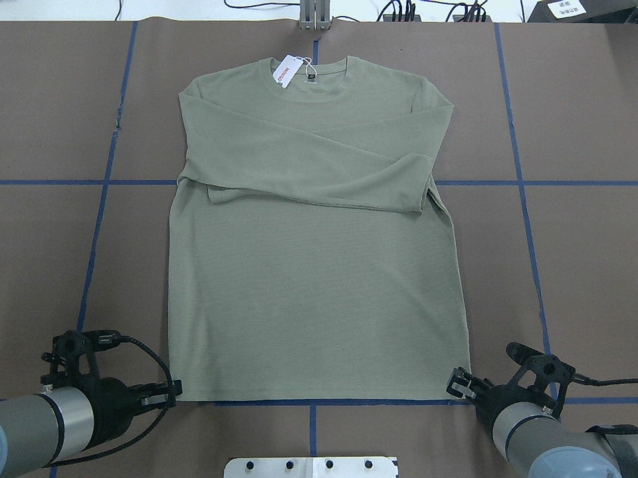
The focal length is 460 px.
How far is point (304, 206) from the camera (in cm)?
87.9
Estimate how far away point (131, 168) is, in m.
0.901
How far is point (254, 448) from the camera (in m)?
0.731
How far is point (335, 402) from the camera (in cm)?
76.0
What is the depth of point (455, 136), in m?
0.937
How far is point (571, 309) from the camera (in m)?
0.819
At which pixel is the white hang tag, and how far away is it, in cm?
(286, 70), 98.2 cm
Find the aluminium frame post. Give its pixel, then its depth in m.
(313, 14), 0.987 m
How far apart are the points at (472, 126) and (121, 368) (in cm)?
79.4
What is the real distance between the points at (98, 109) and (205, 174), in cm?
28.7
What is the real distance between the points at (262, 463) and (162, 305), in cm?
30.9
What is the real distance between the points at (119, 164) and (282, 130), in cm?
32.4
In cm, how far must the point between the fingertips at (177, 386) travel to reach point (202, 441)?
11.1
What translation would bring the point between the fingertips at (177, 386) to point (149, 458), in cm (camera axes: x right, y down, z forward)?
-5.3, 12.2, 3.0
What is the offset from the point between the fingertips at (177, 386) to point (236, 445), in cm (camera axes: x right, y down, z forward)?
8.0, 10.4, 3.8
